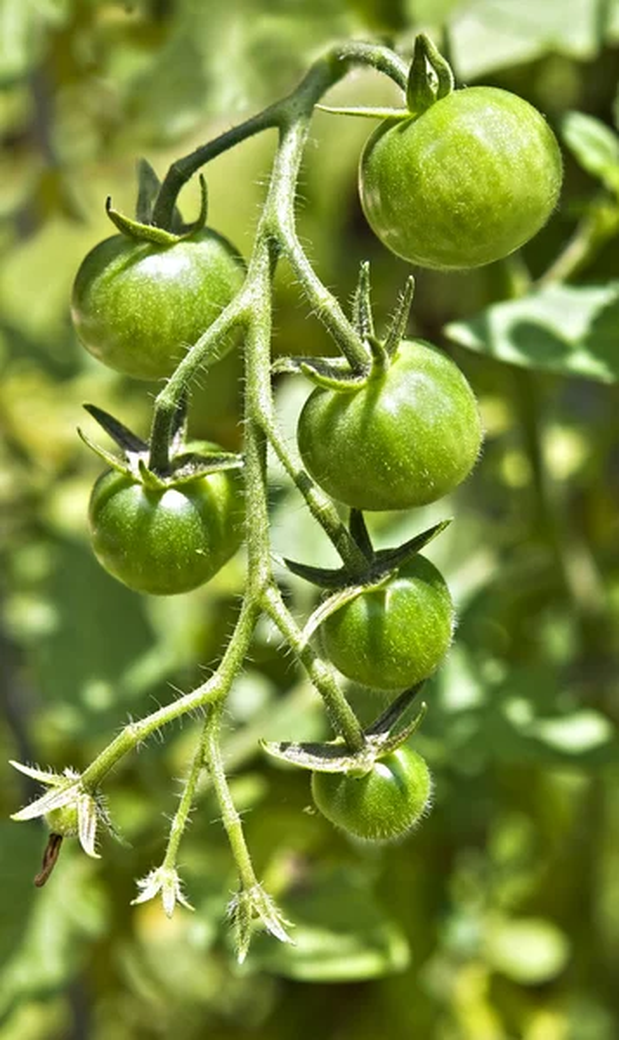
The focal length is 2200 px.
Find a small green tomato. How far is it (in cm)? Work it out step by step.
Position in the image: (462, 179)
Opposite edges: (366, 215), (555, 143)
Span in the image = sqrt((555 - 366)**2 + (215 - 143)**2) = 202 px
Real span ~ 2.8 cm
Distance = focal length * real span / span in the image = 2200 * 2.8 / 202 = 30.5 cm
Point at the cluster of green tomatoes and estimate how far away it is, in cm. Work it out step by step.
Position in the image: (344, 430)
Opposite edges: (318, 805), (437, 92)
Span in the image = sqrt((437 - 318)**2 + (805 - 92)**2) = 723 px
Real span ~ 10.0 cm
Distance = focal length * real span / span in the image = 2200 * 10.0 / 723 = 30.4 cm
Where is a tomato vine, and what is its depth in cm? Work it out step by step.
Position in the image: (349, 543)
Opposite edges: (245, 952), (321, 58)
Span in the image = sqrt((321 - 245)**2 + (952 - 58)**2) = 897 px
Real span ~ 12.4 cm
Distance = focal length * real span / span in the image = 2200 * 12.4 / 897 = 30.4 cm
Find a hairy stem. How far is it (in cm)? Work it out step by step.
Position in the image: (182, 702)
Opposite edges: (82, 787), (259, 614)
Span in the image = sqrt((259 - 82)**2 + (787 - 614)**2) = 248 px
Real span ~ 3.4 cm
Distance = focal length * real span / span in the image = 2200 * 3.4 / 248 = 30.2 cm
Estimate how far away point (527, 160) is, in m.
0.30
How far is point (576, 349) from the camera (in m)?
0.38
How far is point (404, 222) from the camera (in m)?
0.30
